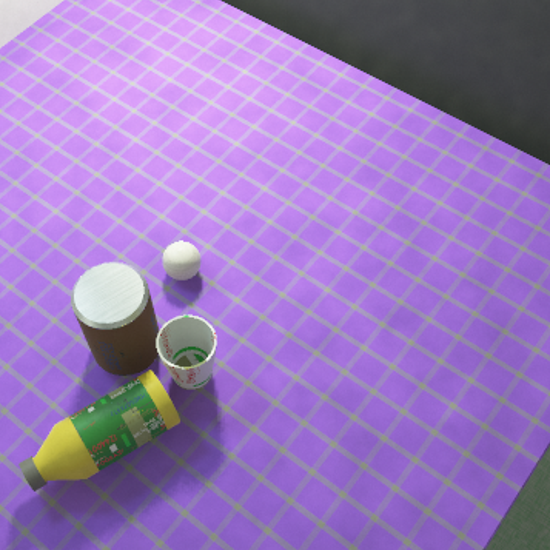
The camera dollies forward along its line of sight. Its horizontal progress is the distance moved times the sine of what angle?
approx. 33 degrees

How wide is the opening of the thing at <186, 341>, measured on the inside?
approx. 5 cm

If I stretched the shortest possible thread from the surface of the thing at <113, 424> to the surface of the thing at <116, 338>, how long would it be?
approx. 2 cm

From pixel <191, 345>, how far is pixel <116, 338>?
approx. 10 cm

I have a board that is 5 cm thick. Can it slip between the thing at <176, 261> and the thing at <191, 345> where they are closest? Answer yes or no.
yes

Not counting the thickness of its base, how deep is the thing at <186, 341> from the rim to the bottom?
approx. 6 cm

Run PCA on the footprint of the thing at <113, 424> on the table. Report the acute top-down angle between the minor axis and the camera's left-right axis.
approx. 54 degrees

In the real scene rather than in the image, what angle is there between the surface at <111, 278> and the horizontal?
approx. 0 degrees

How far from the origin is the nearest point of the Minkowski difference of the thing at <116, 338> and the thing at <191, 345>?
approx. 1 cm

